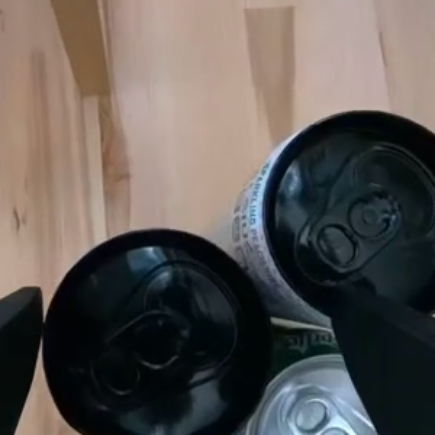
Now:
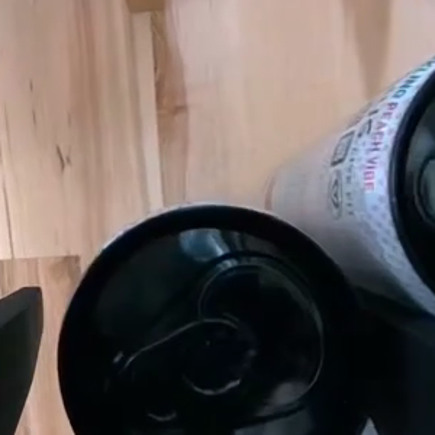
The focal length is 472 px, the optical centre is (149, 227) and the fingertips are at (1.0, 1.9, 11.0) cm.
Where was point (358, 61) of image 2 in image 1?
[269, 135]
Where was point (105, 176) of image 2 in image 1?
[56, 232]
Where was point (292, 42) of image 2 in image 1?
[216, 122]
